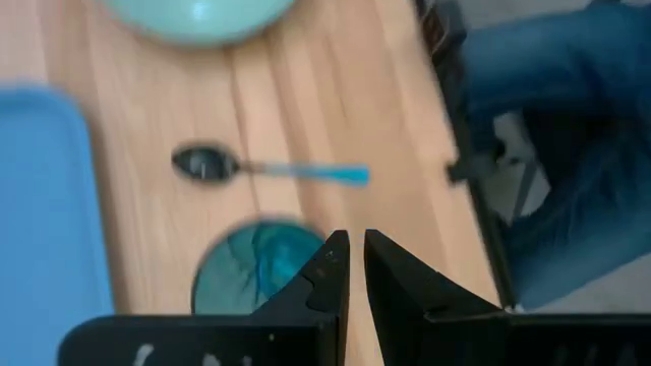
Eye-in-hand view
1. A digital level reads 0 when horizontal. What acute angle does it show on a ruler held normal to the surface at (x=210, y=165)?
63°
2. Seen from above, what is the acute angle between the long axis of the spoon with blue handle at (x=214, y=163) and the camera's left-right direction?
1°
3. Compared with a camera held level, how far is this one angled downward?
81°
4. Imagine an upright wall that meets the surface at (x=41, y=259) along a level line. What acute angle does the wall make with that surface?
89°
